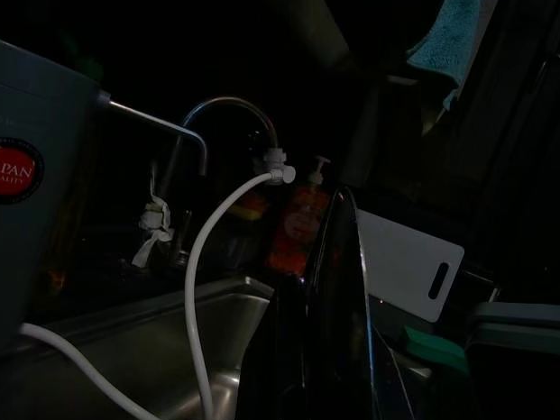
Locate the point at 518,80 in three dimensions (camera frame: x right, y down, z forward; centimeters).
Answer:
(53.8, -29.2, 82.2)

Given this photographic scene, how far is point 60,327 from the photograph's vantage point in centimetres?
39.4

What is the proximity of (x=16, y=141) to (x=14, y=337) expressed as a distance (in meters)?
0.180

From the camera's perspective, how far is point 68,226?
1.256 ft

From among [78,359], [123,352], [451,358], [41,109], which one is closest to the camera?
[41,109]

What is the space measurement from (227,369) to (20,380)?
39.5cm

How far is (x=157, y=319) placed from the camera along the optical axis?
0.509m

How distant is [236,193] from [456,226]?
0.552 m

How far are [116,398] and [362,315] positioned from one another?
1.354 ft

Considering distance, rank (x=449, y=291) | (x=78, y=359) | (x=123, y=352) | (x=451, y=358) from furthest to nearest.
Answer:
1. (x=449, y=291)
2. (x=451, y=358)
3. (x=123, y=352)
4. (x=78, y=359)

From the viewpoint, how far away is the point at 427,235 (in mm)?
811

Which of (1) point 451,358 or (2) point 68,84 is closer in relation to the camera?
(2) point 68,84

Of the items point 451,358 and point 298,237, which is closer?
point 451,358

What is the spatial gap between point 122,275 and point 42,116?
0.987 feet

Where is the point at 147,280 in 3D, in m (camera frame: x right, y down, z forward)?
(-0.192, 0.103, 0.529)

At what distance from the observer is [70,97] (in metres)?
0.269

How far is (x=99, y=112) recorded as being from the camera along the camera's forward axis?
309 millimetres

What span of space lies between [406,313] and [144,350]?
0.571 m

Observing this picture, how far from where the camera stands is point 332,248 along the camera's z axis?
2.86 inches

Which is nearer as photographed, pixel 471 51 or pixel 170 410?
pixel 471 51

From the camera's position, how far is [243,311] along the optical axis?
2.235 ft

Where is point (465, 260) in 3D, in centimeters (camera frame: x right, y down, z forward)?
(39.8, 11.0, 78.3)

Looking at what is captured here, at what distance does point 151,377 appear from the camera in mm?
527
